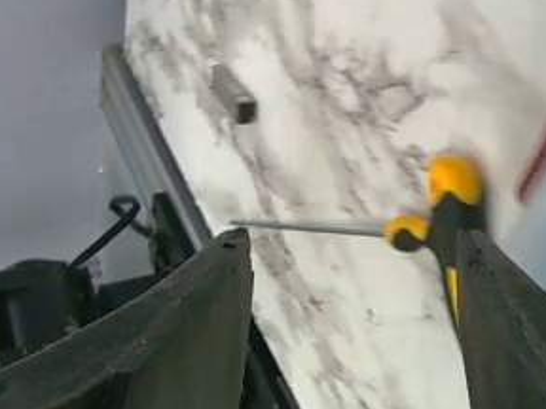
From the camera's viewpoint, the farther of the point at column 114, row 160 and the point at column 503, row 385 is the point at column 114, row 160.
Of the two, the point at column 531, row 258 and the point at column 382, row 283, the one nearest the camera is the point at column 531, row 258.
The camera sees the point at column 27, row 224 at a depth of 847 millimetres.
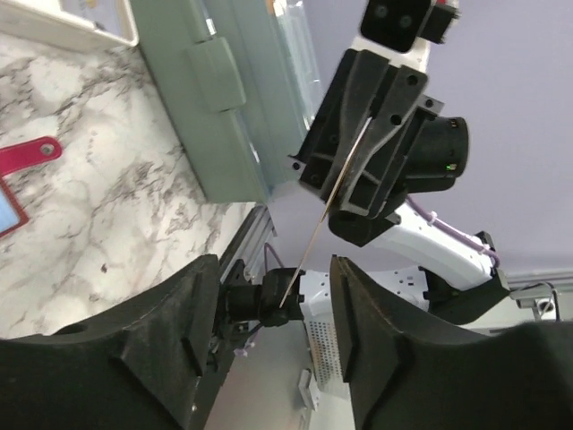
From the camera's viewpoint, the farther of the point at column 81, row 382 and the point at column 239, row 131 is the point at column 239, row 131.
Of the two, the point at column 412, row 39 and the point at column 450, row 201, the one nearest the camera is the point at column 412, row 39.
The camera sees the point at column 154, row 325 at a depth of 79 millimetres.
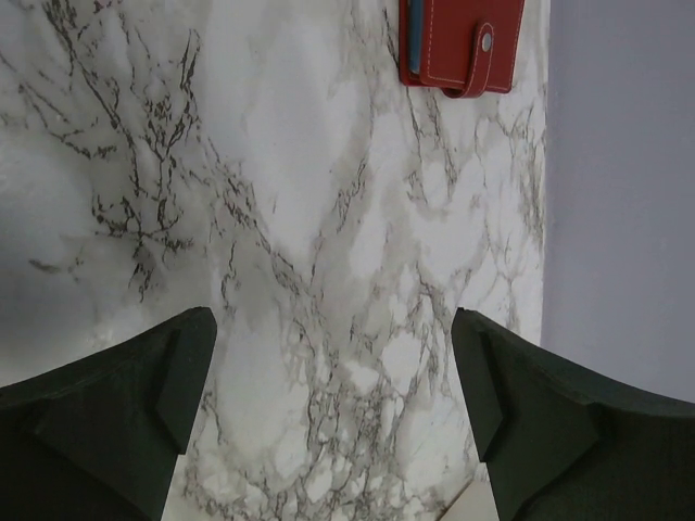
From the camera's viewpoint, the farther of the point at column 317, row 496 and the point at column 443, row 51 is the point at column 317, row 496.
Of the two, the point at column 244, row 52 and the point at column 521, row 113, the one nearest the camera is the point at column 244, row 52.
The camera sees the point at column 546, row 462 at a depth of 79 millimetres.
